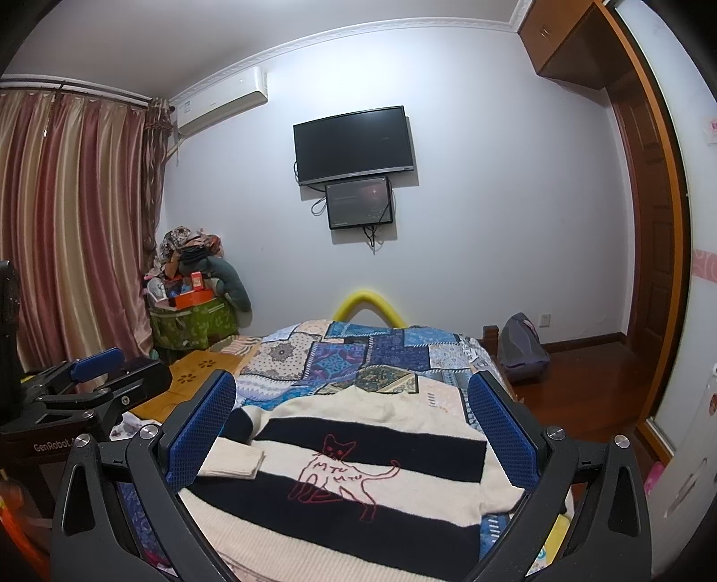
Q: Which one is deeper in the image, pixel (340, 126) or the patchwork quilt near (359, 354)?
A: pixel (340, 126)
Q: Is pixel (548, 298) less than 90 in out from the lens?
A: yes
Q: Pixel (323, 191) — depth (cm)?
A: 171.8 cm
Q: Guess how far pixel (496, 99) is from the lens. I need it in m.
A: 1.304 m
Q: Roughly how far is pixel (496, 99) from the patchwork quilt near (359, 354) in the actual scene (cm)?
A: 182.8 cm
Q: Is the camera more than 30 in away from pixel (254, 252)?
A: yes
